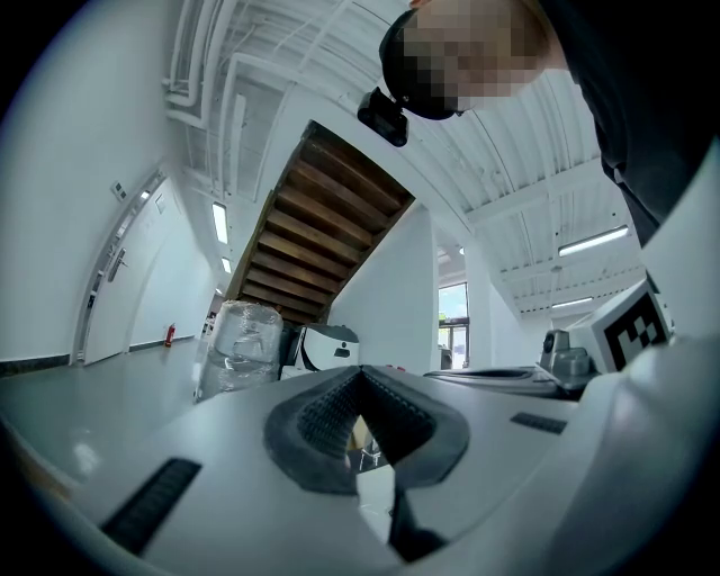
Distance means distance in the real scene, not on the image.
Operator: What's the spatial distance between the spot at pixel (268,342) and the spot at pixel (338,226)? Round it. Answer in a sentence.
Robot: The vector from the spot at pixel (268,342) to the spot at pixel (338,226) has a length of 4 feet.
Operator: What distance separates the spot at pixel (260,262) from the camera? Round it. Answer in a sentence.
Robot: The distance from the camera to the spot at pixel (260,262) is 6 feet.
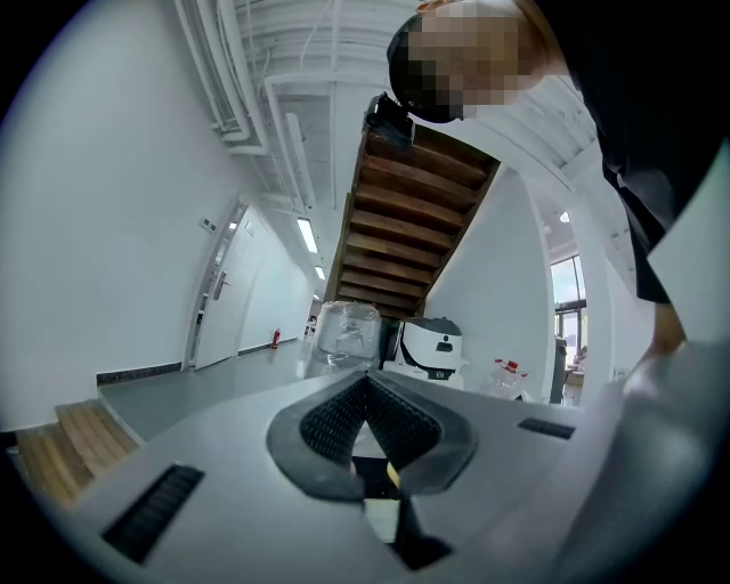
Operator: What's the spatial distance between the spot at pixel (439,177) and the spot at pixel (451,229)? Round it. Answer in a sentence.
Robot: The vector from the spot at pixel (439,177) to the spot at pixel (451,229) has a length of 2 feet.
Operator: What distance separates the spot at pixel (519,334) from the camera? Round it. Answer in a sentence.
Robot: The distance from the camera to the spot at pixel (519,334) is 3 feet.
